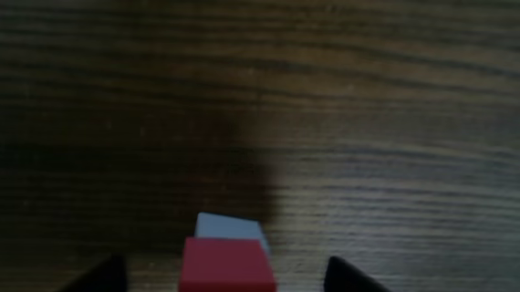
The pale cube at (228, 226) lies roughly 2.4 centimeters from the fingertips.
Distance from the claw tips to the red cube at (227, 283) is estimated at 2.6 centimeters.
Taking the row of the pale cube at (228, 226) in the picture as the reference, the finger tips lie below it.
